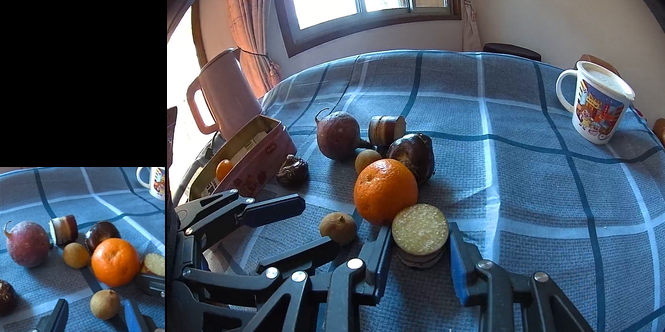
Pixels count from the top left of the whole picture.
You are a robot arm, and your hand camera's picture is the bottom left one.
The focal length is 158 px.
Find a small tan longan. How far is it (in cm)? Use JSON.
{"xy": [104, 304], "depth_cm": 12.3}
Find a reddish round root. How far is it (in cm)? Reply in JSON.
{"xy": [28, 244], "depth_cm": 14.1}
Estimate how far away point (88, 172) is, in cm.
31.7
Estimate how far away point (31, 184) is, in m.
0.274
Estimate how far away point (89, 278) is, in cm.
16.6
